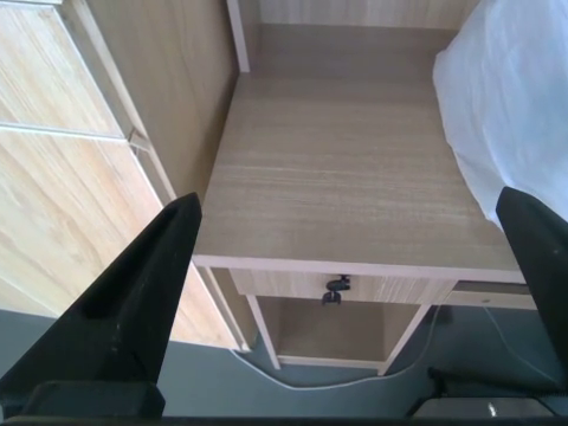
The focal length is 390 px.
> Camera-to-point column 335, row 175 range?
49.1 cm
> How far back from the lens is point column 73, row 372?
7.3 cm
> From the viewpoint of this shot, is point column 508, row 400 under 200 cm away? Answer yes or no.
yes
